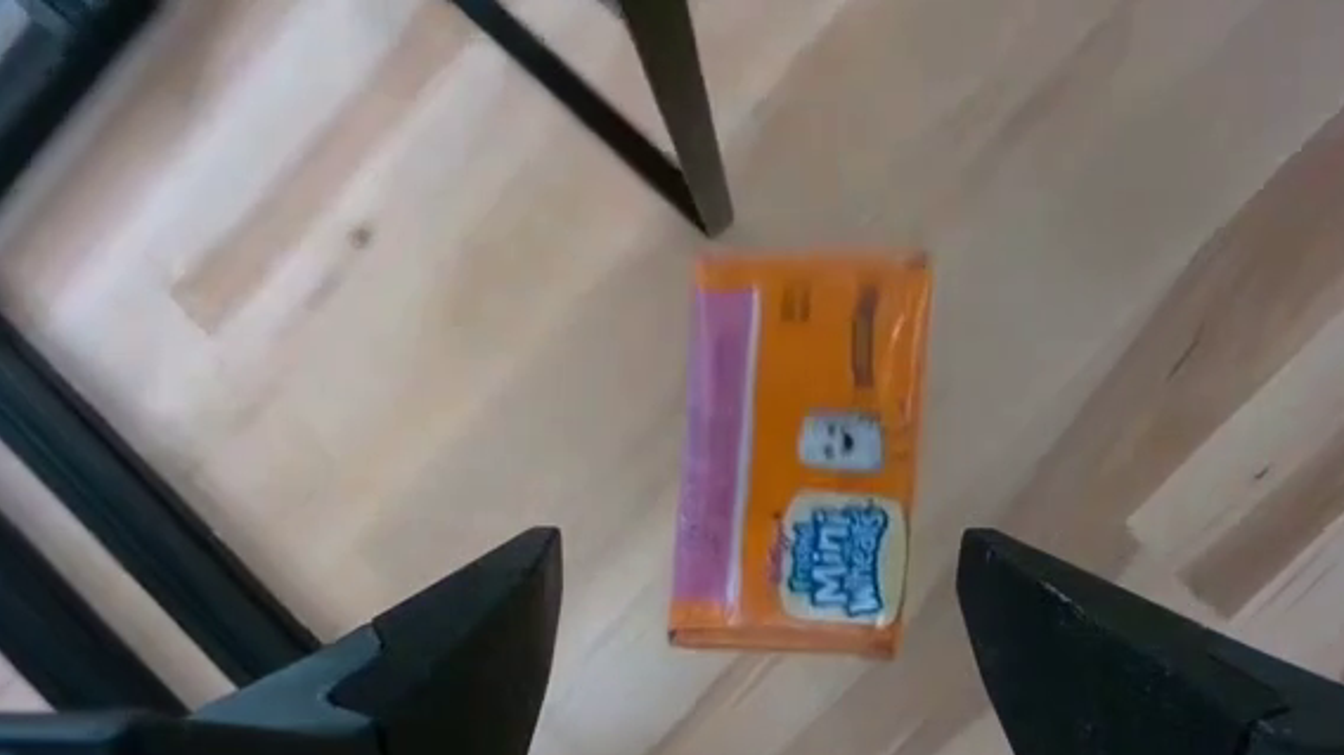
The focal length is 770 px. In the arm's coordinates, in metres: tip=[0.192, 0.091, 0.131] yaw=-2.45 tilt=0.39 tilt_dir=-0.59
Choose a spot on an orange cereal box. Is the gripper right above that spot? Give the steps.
Orange cereal box: at (803, 450)
Where the gripper would land: (775, 548)
Error right in the picture ≈ 0.004 m
Error up in the picture ≈ 0.016 m
Picture right, in the arm's axes = (cos(yaw), sin(yaw)) = (cos(-2.45), sin(-2.45)) = (-0.770, -0.638)
Picture up, in the arm's axes = (-sin(yaw), cos(yaw)) = (0.638, -0.770)
Move = error right · picture right + error up · picture up = 0.004 · (-0.770, -0.638) + 0.016 · (0.638, -0.770) = (0.007, -0.015) m
Goal = tip + move = (0.192, 0.091) + (0.007, -0.015) = (0.199, 0.076) m
Length of the move = √(0.007² + (-0.015)²) = 0.017 m
Lined up (within 0.02 m)? 0.017 < 0.02, so yes
